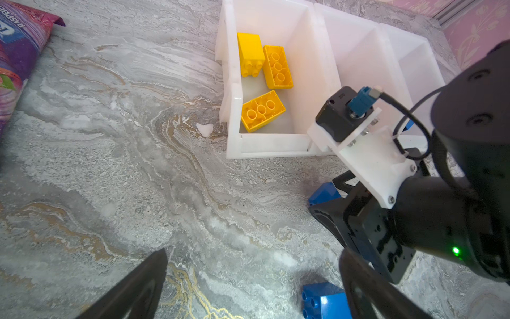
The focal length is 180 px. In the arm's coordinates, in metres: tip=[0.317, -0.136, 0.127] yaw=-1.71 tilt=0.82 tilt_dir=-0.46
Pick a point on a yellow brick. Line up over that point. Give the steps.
Yellow brick: pixel (252, 58)
Spot straight below the gripper: (217, 237)
Gap right in the image ≈ 0.031 m
Gap up in the image ≈ 0.207 m
Image right, in the arm's axes = (cos(yaw), sin(yaw)) = (cos(-1.71), sin(-1.71)) = (-0.139, -0.990)
Image up, in the arm's axes = (-sin(yaw), cos(yaw)) = (0.990, -0.139)
Move = gap right × image right + gap up × image up = 0.031 × (-0.139, -0.990) + 0.207 × (0.990, -0.139) = (0.201, -0.059) m
Target = tip + move = (0.317, -0.136) + (0.201, -0.059) = (0.518, -0.195) m
Length of the move = √(0.201² + (-0.059)²) = 0.209 m
Lined up before the move (within 0.02 m)? 0.209 ≥ 0.02, so no
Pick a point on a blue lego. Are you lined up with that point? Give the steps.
Blue lego: pixel (326, 193)
Spot straight below the gripper: (217, 237)
Gap right in the image ≈ 0.140 m
Gap up in the image ≈ 0.047 m
Image right, in the arm's axes = (cos(yaw), sin(yaw)) = (cos(-1.71), sin(-1.71)) = (-0.139, -0.990)
Image up, in the arm's axes = (-sin(yaw), cos(yaw)) = (0.990, -0.139)
Move = gap right × image right + gap up × image up = 0.140 × (-0.139, -0.990) + 0.047 × (0.990, -0.139) = (0.027, -0.145) m
Target = tip + move = (0.317, -0.136) + (0.027, -0.145) = (0.344, -0.281) m
Length of the move = √(0.027² + (-0.145)²) = 0.147 m
Lined up (within 0.02 m)? 0.147 ≥ 0.02, so no
